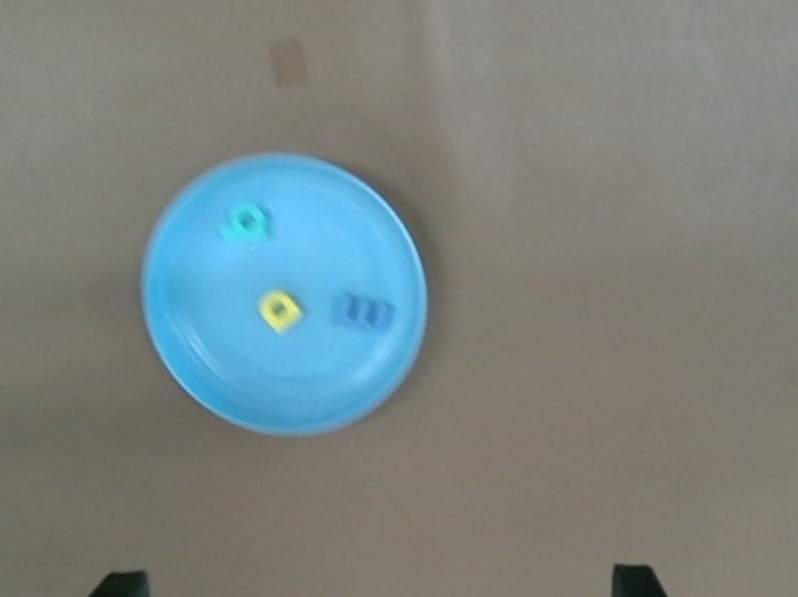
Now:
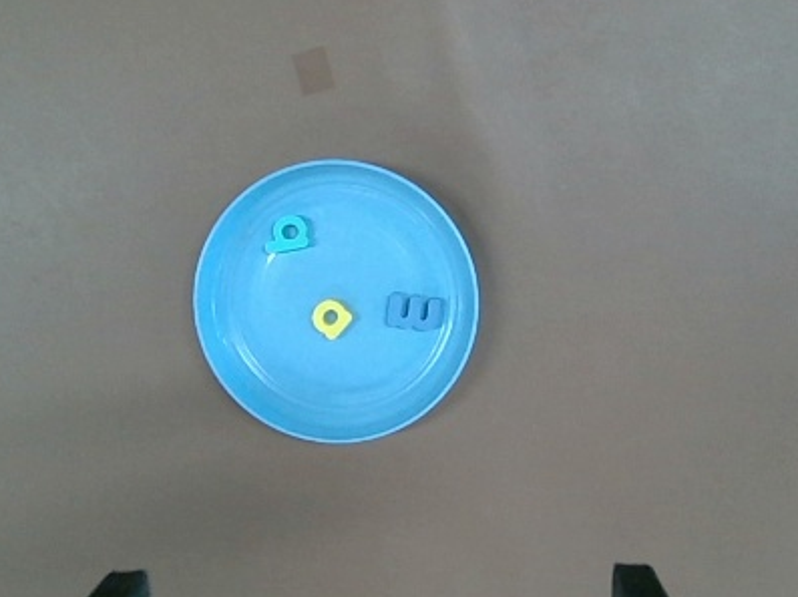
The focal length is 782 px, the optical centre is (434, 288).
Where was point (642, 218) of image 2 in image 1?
[595, 249]
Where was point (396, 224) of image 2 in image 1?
[354, 226]
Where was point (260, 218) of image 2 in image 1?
[217, 203]
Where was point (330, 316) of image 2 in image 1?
[279, 308]
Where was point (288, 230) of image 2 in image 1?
[245, 218]
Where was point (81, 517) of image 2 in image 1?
[14, 472]
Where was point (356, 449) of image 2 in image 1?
[291, 437]
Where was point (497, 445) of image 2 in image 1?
[427, 449]
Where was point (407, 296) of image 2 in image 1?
[356, 297]
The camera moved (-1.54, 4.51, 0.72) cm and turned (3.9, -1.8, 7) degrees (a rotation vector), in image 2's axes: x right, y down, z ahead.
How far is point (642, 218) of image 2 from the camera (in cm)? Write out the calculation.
In image 1: (595, 249)
Lens distortion: small
Without the rotation = (595, 249) rotated by (-3.9, 1.8, -7) degrees = (618, 281)
Parallax in y = 281 − 218 = 63 px
Pixels from centre = 281 − 288 = -7 px
Depth = (focal length × move down − pixels from centre × move ahead) ÷ parallax = (782 × 4.51 − (-7) × 0.72) ÷ 63 = (3526.82 − (-5.04)) ÷ 63 = 3531.86 ÷ 63 = 56.1 cm
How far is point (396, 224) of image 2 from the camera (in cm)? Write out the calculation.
In image 1: (354, 226)
Lens distortion: small
Without the rotation = (354, 226) rotated by (-3.9, 1.8, -7) degrees = (375, 288)
Parallax in y = 288 − 224 = 64 px
Pixels from centre = 288 − 288 = 0 px
Depth = (focal length × move down − pixels from centre × move ahead) ÷ parallax = (782 × 4.51 − 0 × 0.72) ÷ 64 = (3526.82 − 0) ÷ 64 = 3526.82 ÷ 64 = 55.1 cm
